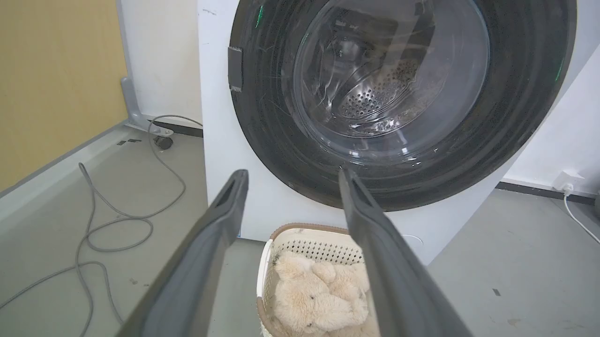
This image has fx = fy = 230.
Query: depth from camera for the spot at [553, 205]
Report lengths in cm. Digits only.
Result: 104.2
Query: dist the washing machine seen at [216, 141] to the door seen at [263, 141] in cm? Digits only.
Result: 10.7
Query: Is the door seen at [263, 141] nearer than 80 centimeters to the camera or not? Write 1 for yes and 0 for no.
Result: 1
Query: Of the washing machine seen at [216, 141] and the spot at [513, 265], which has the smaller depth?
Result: washing machine seen at [216, 141]
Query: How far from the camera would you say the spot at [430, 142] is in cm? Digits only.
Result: 44.0
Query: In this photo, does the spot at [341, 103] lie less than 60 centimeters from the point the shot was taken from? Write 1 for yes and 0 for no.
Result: 1
